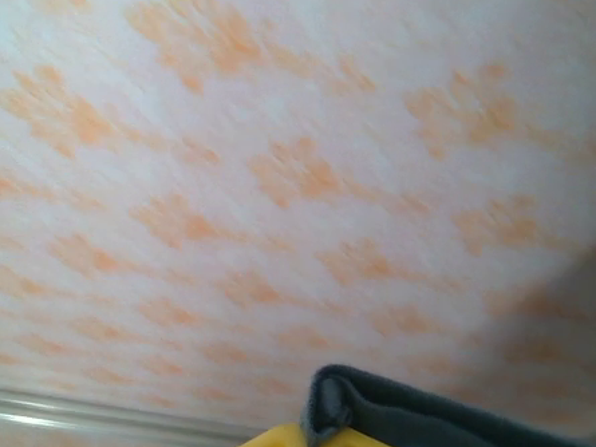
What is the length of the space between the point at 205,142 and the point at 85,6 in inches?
3.18

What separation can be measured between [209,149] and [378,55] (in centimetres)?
10.1

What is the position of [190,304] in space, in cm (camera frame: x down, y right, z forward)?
(6.6, -8.7, 42.6)

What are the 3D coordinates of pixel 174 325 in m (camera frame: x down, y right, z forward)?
(0.092, -0.110, 0.466)

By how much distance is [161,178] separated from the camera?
29.7cm

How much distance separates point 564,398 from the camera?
1.678 feet

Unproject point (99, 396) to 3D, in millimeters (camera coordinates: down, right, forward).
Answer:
(226, -258, 675)

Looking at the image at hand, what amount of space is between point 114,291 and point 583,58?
0.36 metres

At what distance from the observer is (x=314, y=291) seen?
386 mm

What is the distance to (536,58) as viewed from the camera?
208 millimetres

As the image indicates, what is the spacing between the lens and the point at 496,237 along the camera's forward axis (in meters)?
0.31

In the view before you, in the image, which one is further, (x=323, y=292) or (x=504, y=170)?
(x=323, y=292)

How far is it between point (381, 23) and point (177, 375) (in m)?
0.47

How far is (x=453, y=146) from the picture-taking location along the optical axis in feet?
0.83

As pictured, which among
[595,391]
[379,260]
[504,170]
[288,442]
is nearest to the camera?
[288,442]

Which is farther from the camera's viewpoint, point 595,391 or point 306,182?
point 595,391

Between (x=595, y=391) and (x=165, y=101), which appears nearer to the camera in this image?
(x=165, y=101)

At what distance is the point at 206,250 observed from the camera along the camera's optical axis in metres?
0.36

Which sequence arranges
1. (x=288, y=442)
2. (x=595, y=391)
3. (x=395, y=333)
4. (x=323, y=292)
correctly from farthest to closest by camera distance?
(x=595, y=391), (x=395, y=333), (x=323, y=292), (x=288, y=442)

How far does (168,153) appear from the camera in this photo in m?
0.28

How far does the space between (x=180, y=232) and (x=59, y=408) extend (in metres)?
0.49

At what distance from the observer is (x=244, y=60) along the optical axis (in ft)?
0.74

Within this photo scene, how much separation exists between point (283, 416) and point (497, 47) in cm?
58.1
